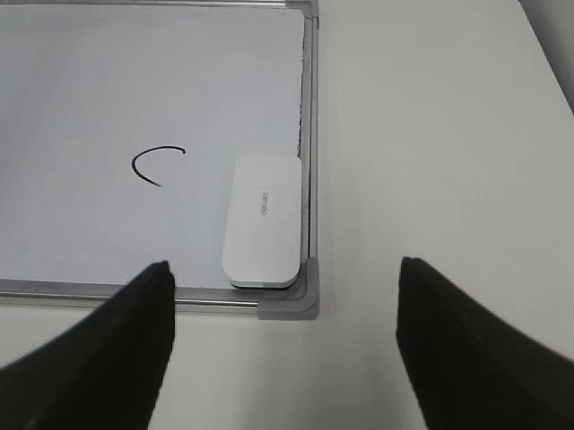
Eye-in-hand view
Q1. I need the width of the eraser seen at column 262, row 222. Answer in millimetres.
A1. Roughly 66 mm

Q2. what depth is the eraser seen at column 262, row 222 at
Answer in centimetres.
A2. Roughly 38.3 cm

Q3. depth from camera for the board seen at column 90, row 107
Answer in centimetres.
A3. Roughly 49.5 cm

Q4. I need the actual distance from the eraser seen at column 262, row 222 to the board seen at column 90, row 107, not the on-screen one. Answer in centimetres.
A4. Roughly 25.9 cm

